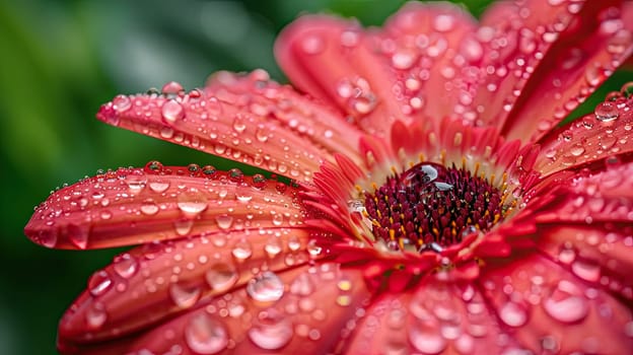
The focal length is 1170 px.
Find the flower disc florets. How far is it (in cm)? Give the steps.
Position in the image: (433, 207)
Endpoints: (367, 215), (505, 199)
Size in the image = sqrt((505 - 367)**2 + (215 - 199)**2) = 139 px
Real size ~ 2.0 cm
Distance = focal length * real size / size in the image = 1170 * 2.0 / 139 = 16.8 cm
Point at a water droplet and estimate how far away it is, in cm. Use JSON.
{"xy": [566, 303], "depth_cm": 12.6}
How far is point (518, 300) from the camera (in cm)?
13.0
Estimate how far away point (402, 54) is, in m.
0.19
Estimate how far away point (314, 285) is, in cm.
13.8
